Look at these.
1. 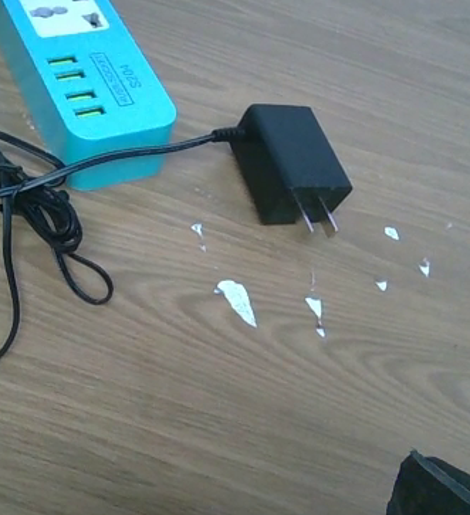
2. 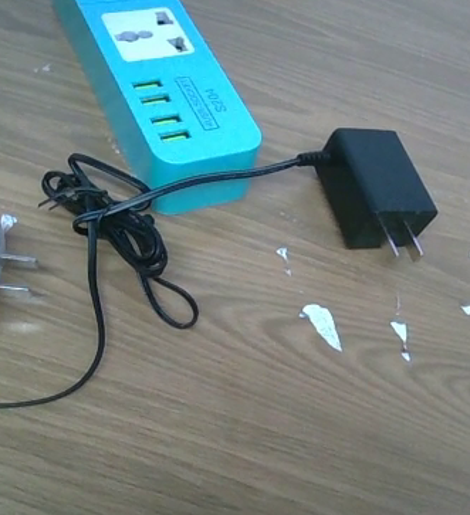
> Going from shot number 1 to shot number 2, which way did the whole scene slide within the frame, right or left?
right
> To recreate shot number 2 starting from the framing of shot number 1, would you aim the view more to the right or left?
left
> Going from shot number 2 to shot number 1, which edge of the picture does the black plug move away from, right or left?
right
